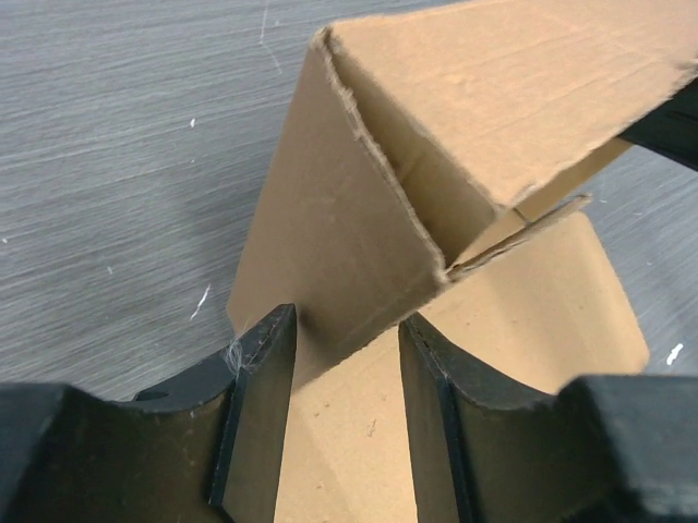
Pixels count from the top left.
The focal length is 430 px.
Relative to the end effector, the rough-edged brown paper box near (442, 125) falls on the right.
The z-distance from the camera to the rough-edged brown paper box is 9.8 cm.
